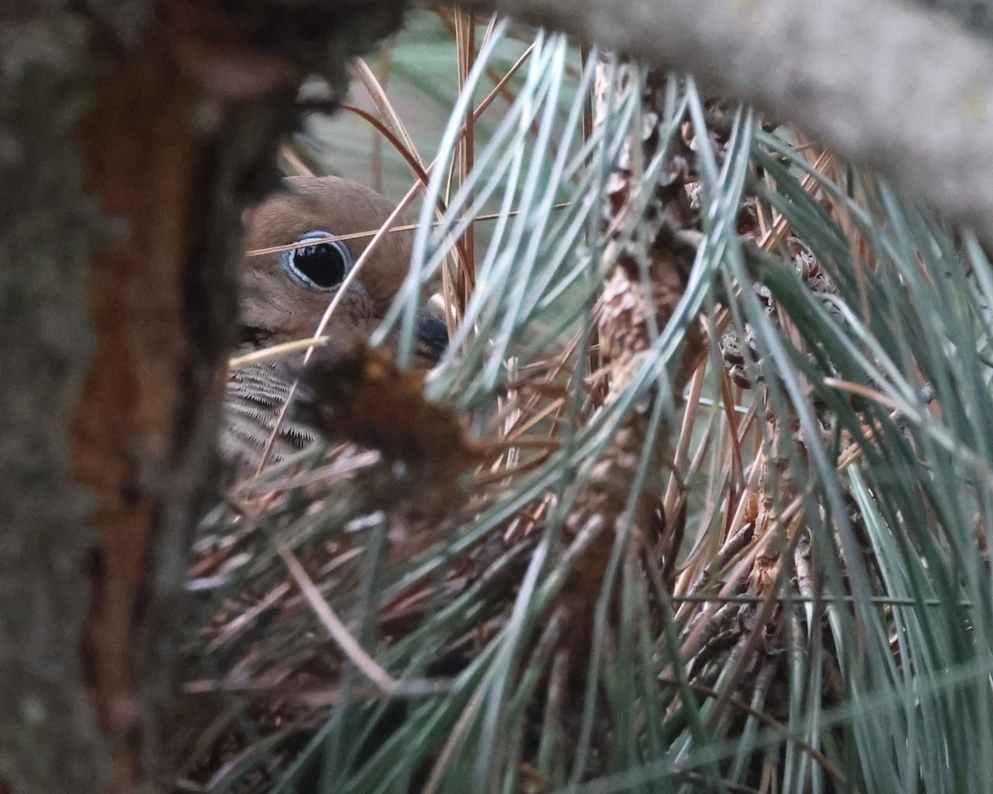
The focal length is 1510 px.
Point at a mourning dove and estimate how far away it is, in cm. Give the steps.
Position in the image: (304, 304)
Opposite edges: (238, 477), (357, 185)
Size in pixels = √((357 − 238)² + (477 − 185)²) = 315 px
True size ≈ 4.4 cm
Depth = focal length × true size ÷ size in pixels = 1510 × 4.4 ÷ 315 = 21.1 cm
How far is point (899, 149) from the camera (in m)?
0.093
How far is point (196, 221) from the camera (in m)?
0.099
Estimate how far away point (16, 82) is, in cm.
9.6
